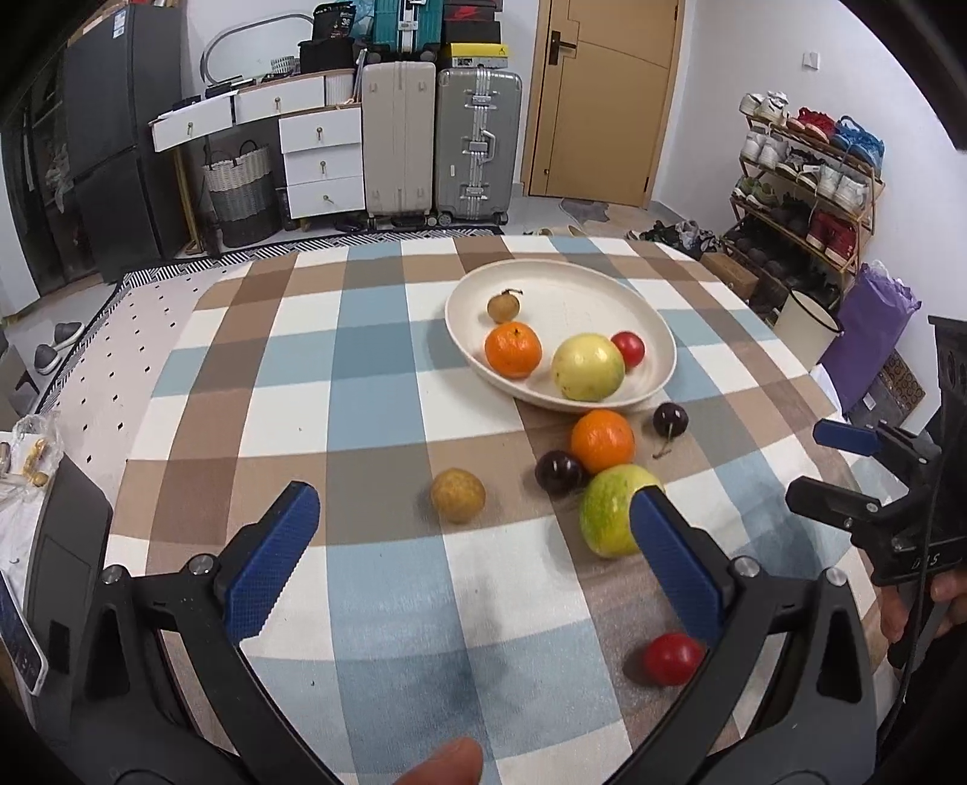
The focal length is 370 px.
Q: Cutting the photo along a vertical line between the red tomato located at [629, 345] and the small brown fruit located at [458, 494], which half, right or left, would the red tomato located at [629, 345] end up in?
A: right
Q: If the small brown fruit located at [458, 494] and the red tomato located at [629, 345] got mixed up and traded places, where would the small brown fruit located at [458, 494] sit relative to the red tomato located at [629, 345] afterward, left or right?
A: right
